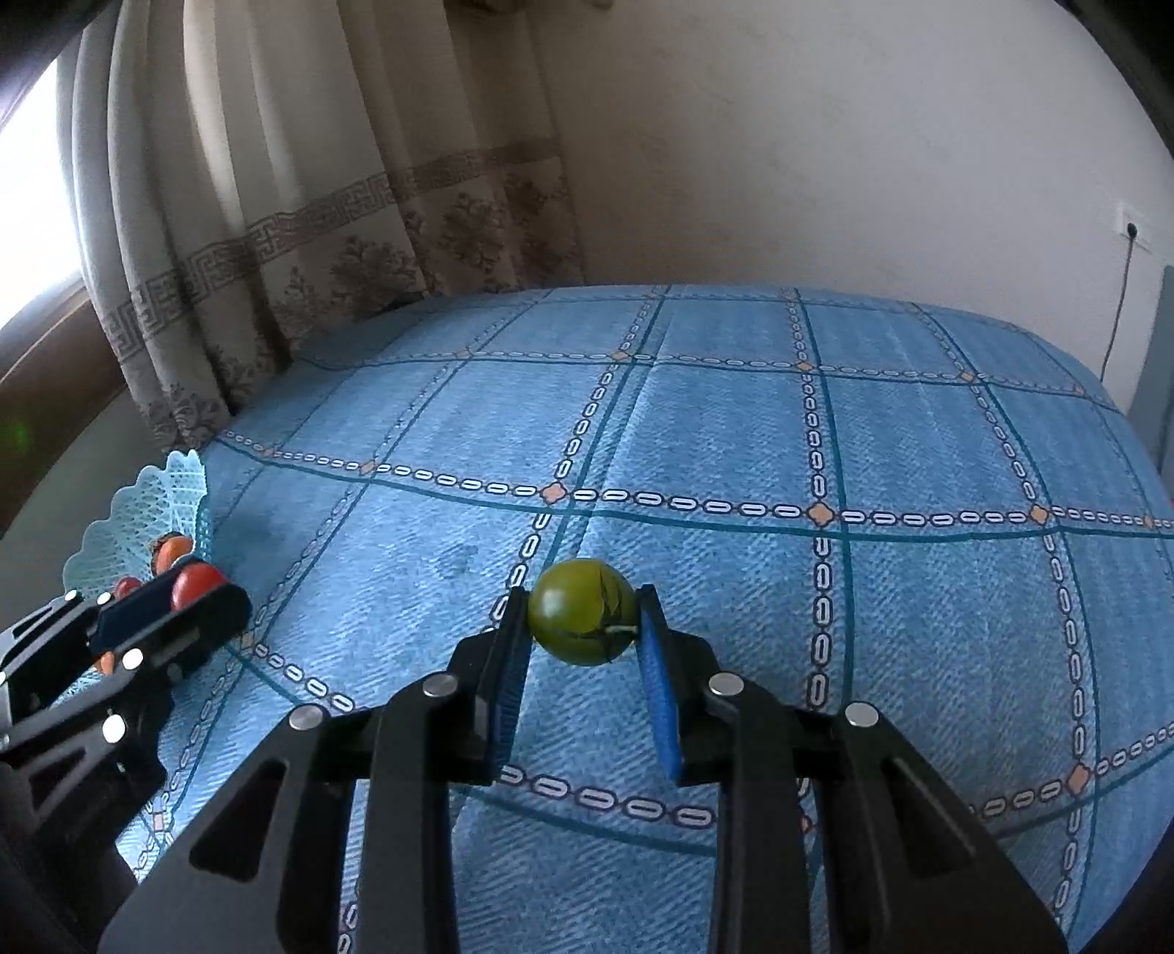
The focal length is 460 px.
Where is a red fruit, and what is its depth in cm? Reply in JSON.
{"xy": [202, 581], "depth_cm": 10.6}
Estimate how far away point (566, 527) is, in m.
0.20
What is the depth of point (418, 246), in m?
0.56
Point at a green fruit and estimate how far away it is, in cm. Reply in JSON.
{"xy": [580, 614], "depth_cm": 10.0}
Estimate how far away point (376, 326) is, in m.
0.46
